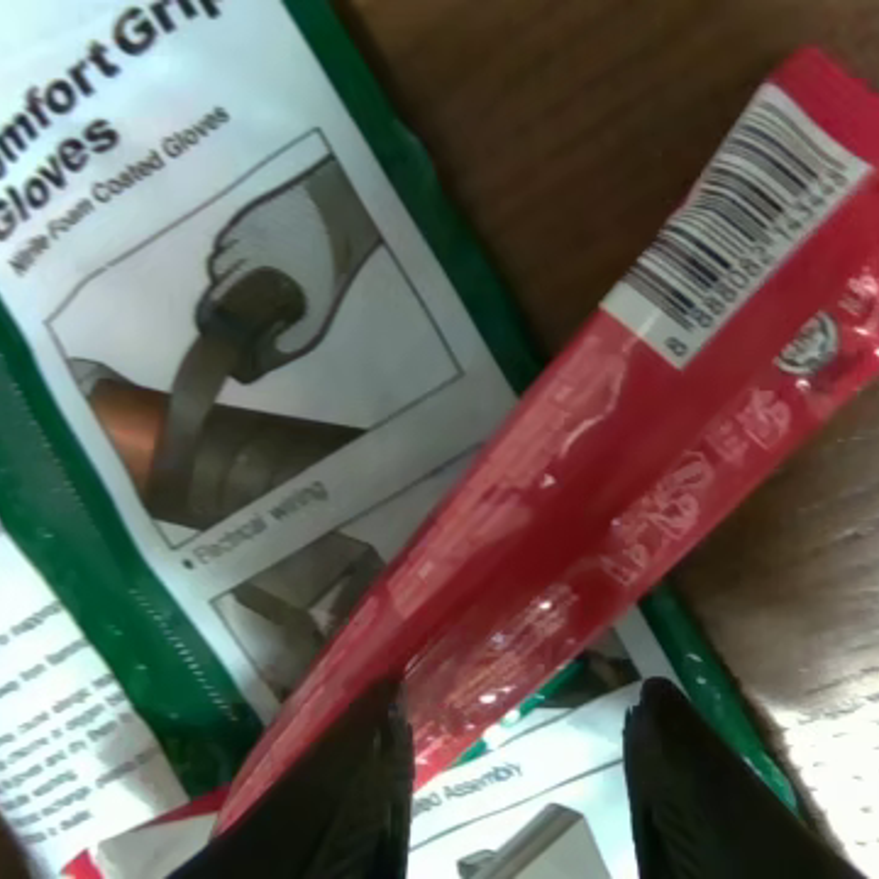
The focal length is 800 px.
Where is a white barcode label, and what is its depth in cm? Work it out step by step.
Position in the image: (780, 181)
Edge pixels: (650, 342), (816, 128)
Apparent span = √((816 − 650)² + (342 − 128)²) = 271 px
Physical span ≈ 2.7 cm
Depth = focal length × physical span / apparent span = 800 × 2.7 / 271 = 8.0 cm
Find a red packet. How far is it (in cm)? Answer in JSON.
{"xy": [833, 230], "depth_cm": 8.1}
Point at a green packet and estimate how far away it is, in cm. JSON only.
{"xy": [128, 355], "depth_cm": 11.2}
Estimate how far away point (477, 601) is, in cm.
9.8
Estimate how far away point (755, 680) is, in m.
0.110
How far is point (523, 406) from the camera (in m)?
0.094
